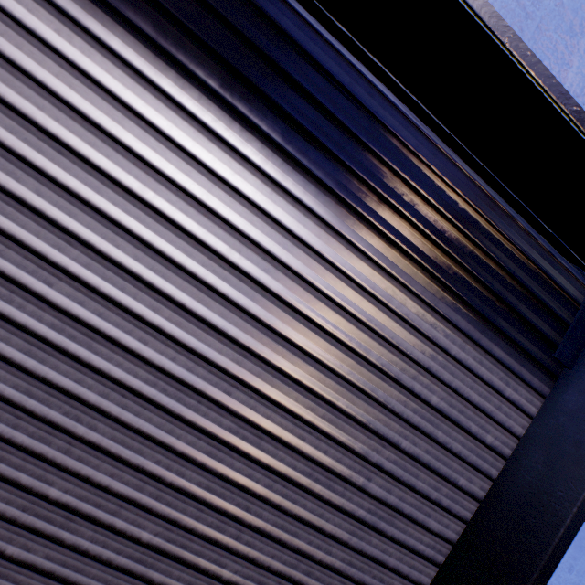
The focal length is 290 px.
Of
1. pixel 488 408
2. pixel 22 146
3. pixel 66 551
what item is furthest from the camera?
pixel 488 408

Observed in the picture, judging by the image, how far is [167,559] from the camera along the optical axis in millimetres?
1311

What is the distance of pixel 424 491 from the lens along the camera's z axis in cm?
154

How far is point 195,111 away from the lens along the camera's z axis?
1.22 meters

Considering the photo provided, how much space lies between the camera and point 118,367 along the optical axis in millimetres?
1225

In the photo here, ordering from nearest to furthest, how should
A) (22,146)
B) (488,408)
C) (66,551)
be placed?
(22,146), (66,551), (488,408)

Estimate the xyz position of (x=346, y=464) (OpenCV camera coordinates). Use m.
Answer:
(0.27, 0.85, 1.45)

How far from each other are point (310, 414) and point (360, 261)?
767mm

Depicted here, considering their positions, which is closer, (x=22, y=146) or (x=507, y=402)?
(x=22, y=146)

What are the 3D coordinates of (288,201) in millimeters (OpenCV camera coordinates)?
(-18, -409, 1314)

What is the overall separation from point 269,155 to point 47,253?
0.98 m

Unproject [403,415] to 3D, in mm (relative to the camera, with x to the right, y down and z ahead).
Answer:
(566, 626, 1490)

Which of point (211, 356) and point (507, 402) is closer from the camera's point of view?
point (211, 356)

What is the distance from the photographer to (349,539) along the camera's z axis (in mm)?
1475

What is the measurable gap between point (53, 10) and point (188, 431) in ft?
5.74

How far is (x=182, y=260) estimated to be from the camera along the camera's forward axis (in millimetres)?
1246

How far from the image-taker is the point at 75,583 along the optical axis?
1244 millimetres

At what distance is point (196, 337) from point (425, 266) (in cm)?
115

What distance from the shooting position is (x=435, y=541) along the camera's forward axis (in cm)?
157

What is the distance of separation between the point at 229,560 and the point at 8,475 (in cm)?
101

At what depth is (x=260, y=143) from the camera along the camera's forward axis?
128cm

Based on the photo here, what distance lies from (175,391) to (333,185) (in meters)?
1.16
